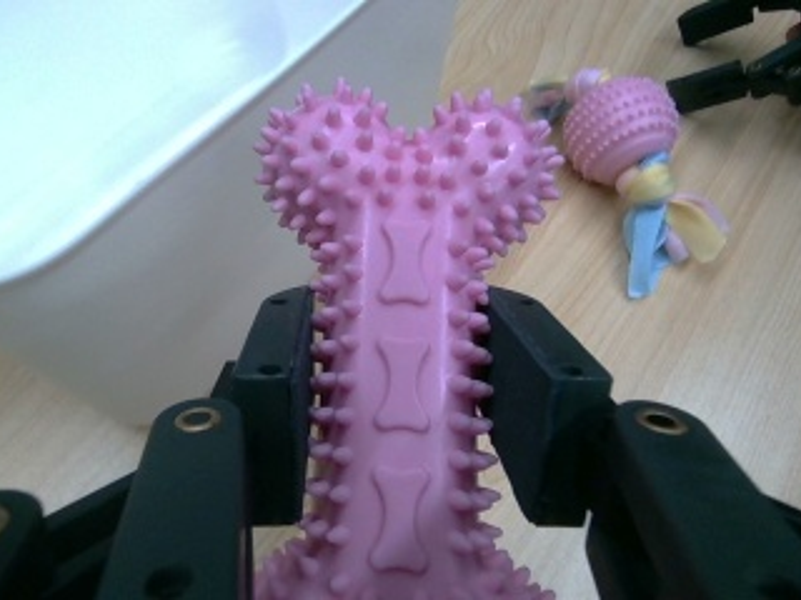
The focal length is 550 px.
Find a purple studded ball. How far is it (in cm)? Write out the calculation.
Position in the image: (622, 123)
Edges: (595, 89), (640, 161)
Span in pixels = √((640 − 595)² + (161 − 89)²) = 85 px
Physical span ≈ 4.6 cm
Depth = focal length × physical span ÷ span in pixels = 550 × 4.6 ÷ 85 = 29.8 cm
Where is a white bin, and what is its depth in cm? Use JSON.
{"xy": [38, 193], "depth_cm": 30.3}
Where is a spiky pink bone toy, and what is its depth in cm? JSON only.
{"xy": [404, 206], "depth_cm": 8.5}
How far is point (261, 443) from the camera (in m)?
0.072
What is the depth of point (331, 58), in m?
0.170
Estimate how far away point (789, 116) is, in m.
0.349
